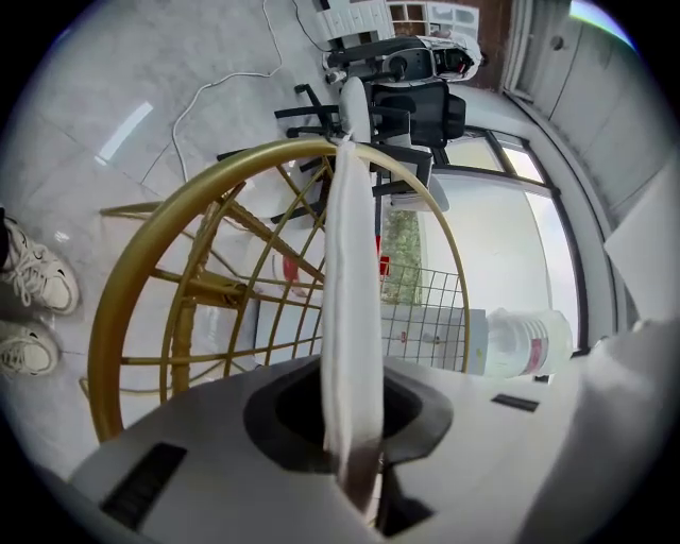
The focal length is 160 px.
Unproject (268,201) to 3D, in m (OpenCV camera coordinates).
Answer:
(-0.327, -0.328, 0.661)

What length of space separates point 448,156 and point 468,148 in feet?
1.228

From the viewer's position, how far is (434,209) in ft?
0.774

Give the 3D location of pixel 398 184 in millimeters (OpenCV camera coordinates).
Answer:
(174, -263, 424)

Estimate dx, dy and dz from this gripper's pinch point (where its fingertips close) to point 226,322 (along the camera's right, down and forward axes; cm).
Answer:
(-41.0, 12.2, 37.9)

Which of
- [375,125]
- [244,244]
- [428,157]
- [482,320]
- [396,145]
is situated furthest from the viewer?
[375,125]

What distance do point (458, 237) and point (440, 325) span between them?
1.115 meters

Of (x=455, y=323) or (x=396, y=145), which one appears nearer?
(x=455, y=323)

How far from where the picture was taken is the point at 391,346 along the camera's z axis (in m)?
0.414

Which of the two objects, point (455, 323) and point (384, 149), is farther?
point (455, 323)

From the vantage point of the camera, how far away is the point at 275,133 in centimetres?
60.3

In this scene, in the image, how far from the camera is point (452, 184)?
4.209 feet

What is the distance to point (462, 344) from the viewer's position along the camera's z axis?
374 millimetres

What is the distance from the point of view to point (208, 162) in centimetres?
37.3

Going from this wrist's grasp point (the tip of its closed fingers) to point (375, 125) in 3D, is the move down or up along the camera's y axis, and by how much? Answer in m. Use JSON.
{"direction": "up", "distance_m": 1.169}

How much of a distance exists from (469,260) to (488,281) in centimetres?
22.1

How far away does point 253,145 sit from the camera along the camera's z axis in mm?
514

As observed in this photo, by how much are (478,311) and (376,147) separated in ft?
1.805

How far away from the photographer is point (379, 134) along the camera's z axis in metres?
0.618

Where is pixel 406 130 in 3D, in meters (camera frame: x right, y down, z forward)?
(0.317, -0.686, 0.585)

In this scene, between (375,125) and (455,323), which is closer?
(455,323)

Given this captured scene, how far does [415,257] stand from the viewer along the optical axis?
1206 mm

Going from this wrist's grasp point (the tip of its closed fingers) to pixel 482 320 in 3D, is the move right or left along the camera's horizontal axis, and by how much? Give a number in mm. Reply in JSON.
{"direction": "right", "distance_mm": 427}

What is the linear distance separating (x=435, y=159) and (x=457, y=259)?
1739 mm

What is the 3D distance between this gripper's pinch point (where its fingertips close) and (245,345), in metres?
0.650

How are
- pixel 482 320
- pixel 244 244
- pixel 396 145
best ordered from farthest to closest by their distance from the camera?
pixel 396 145 → pixel 244 244 → pixel 482 320

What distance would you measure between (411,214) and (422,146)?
0.582 metres
